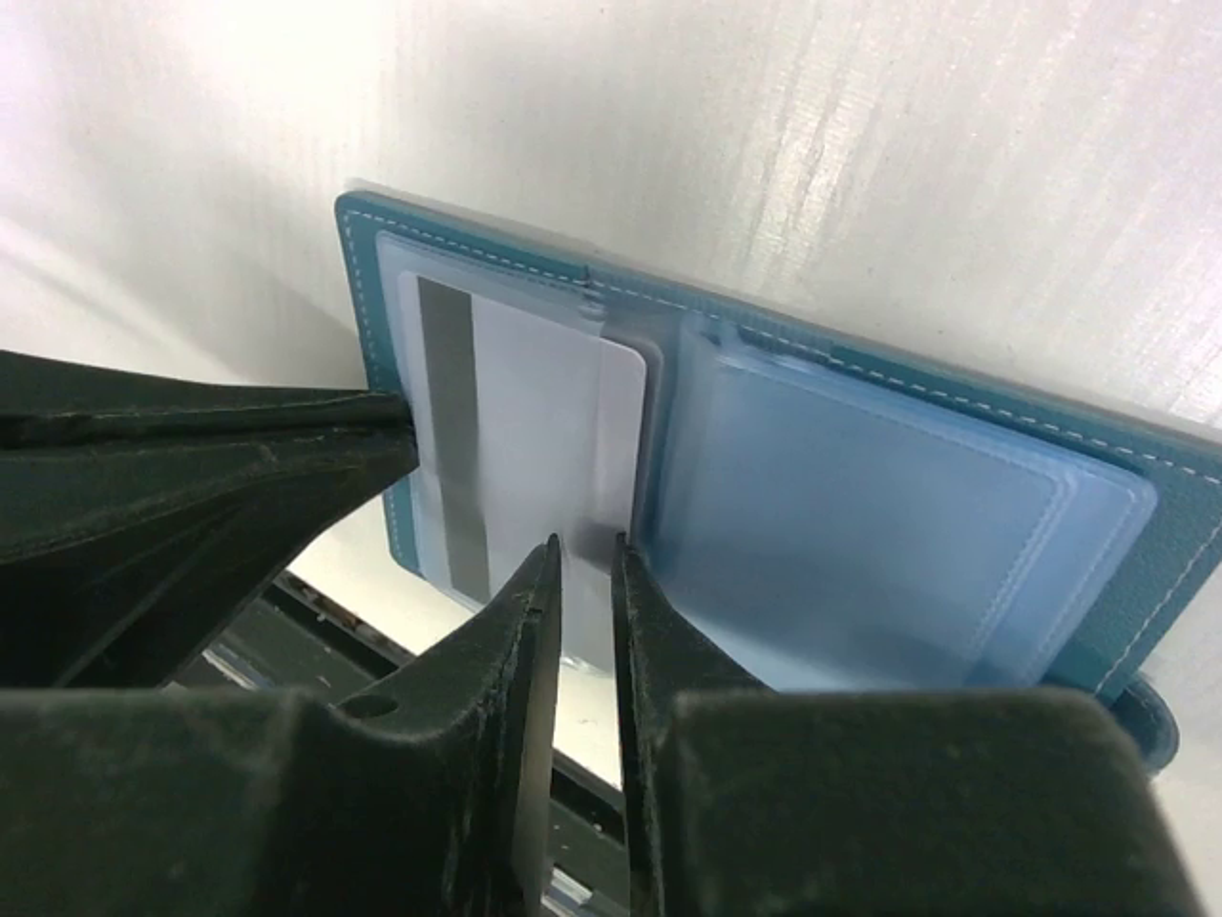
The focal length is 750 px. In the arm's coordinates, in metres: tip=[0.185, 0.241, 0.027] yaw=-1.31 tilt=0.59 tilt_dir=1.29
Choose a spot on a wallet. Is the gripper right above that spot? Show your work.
Wallet: pixel (871, 516)
Going straight down, the gripper lands at: (604, 540)
Gap right in the picture ≈ 0.050 m
Gap up in the picture ≈ 0.023 m
Picture right, in the arm's axes = (cos(yaw), sin(yaw)) = (cos(-1.31), sin(-1.31)) = (0.258, -0.966)
Picture up, in the arm's axes = (-sin(yaw), cos(yaw)) = (0.966, 0.258)
Move = gap right × picture right + gap up × picture up = 0.050 × (0.258, -0.966) + 0.023 × (0.966, 0.258) = (0.035, -0.042) m
New position = tip + move = (0.185, 0.241) + (0.035, -0.042) = (0.220, 0.199) m
Length of the move = √(0.035² + (-0.042)²) = 0.055 m
Lined up (within 0.02 m)? 0.055 ≥ 0.02, so no
